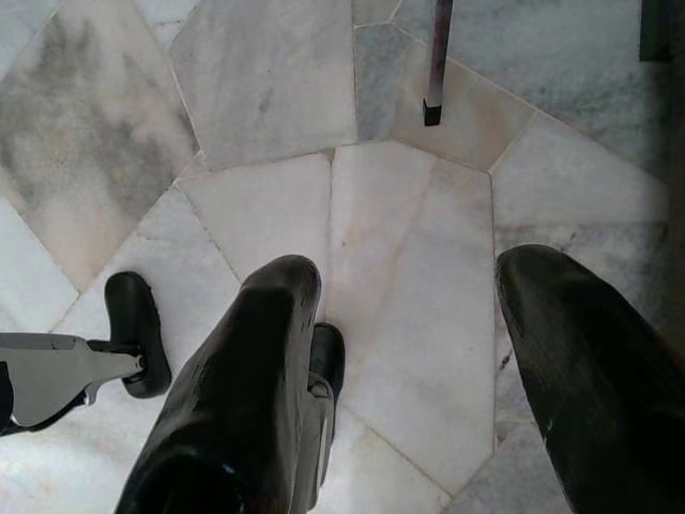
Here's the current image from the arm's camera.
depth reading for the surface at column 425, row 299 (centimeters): 64
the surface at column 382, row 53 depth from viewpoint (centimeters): 64
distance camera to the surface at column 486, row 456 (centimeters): 64
